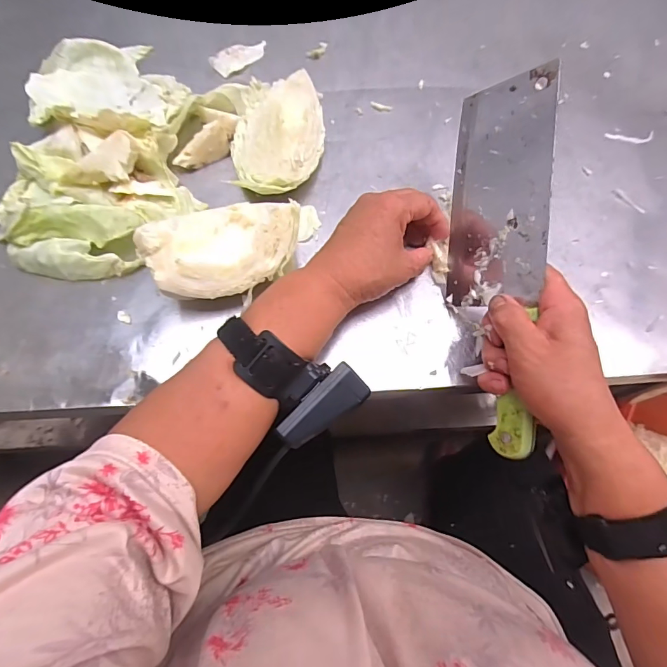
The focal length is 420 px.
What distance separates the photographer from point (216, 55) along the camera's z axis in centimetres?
50.8

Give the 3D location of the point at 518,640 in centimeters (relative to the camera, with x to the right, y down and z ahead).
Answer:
(11.8, 19.5, 27.0)

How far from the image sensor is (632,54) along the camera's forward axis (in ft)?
1.75

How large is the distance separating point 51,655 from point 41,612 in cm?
2.0

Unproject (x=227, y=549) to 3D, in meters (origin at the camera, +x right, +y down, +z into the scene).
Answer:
(-0.115, 0.234, 0.459)

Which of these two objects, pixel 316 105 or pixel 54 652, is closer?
pixel 54 652

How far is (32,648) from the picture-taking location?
173 mm

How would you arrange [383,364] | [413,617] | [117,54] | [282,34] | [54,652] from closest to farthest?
1. [54,652]
2. [413,617]
3. [383,364]
4. [117,54]
5. [282,34]

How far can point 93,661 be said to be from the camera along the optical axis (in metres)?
0.18

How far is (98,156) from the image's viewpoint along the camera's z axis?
1.226 feet

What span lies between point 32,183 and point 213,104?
196 mm

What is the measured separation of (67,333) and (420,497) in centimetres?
92.0

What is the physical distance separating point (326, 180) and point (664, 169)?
1.191 ft

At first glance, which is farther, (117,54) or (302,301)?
(117,54)

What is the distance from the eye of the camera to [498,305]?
31.1 centimetres

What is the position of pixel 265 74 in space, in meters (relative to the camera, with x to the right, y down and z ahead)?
(-0.081, -0.306, 0.500)

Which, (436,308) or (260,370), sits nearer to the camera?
(260,370)

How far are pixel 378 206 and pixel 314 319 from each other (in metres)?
0.10

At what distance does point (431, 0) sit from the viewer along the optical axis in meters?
0.57

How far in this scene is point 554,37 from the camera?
21.62 inches

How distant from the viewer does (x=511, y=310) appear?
0.29 meters

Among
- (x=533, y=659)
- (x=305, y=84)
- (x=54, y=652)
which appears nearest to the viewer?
(x=54, y=652)

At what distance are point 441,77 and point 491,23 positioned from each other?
0.429ft
